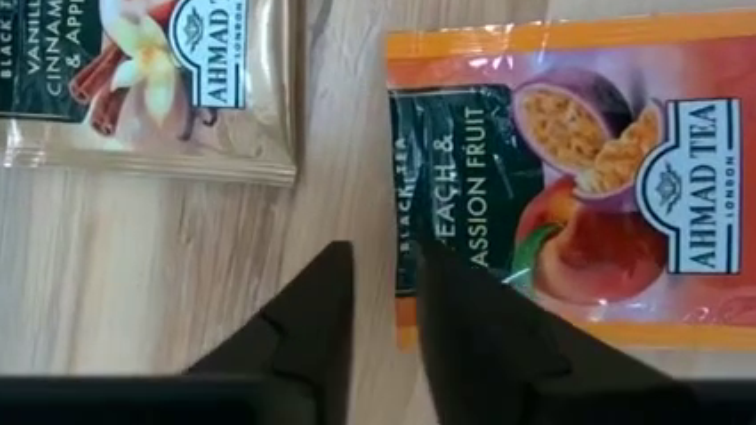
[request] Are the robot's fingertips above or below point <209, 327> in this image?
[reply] Above.
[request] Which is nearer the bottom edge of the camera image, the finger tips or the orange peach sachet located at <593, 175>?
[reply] The finger tips.
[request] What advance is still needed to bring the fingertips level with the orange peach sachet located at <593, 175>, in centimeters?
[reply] 0.7 cm.
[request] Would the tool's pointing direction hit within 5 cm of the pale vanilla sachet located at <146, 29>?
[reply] No.
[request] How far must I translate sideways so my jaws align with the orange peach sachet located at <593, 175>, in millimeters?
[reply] Right 40 mm.
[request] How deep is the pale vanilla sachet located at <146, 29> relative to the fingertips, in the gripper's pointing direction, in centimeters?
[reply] 3.1 cm.
